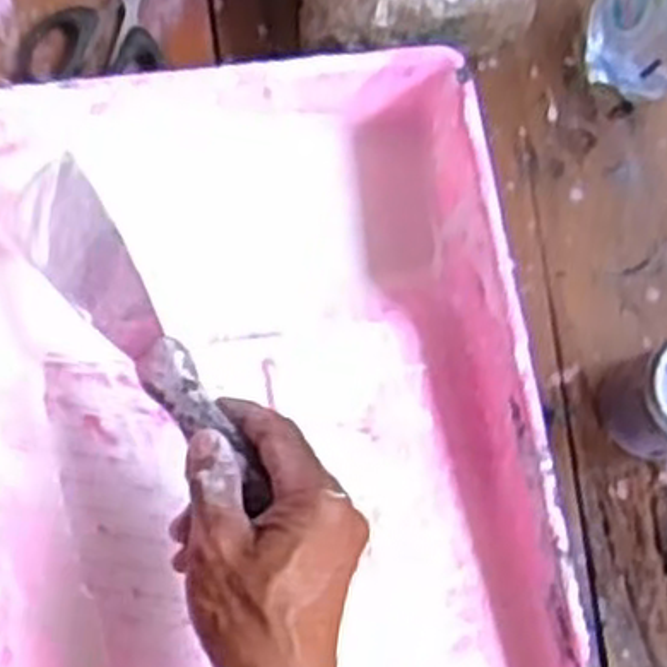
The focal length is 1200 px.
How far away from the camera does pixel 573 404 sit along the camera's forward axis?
0.650 meters

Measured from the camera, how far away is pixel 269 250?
60.4 centimetres

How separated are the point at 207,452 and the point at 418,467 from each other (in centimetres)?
13.1

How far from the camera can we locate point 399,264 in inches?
24.83

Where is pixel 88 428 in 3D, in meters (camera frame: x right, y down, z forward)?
(-0.115, 0.045, 0.550)

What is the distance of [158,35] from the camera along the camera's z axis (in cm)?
64.7

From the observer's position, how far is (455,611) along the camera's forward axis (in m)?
0.547

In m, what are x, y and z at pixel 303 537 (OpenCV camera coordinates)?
(-0.011, 0.075, 0.435)

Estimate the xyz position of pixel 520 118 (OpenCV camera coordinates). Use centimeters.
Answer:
(10.1, -11.5, 67.9)

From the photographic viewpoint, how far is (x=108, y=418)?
21.74 inches

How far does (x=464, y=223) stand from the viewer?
591 mm

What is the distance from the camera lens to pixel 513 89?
680 millimetres

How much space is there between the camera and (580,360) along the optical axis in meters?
0.656

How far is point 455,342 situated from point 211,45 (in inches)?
8.23
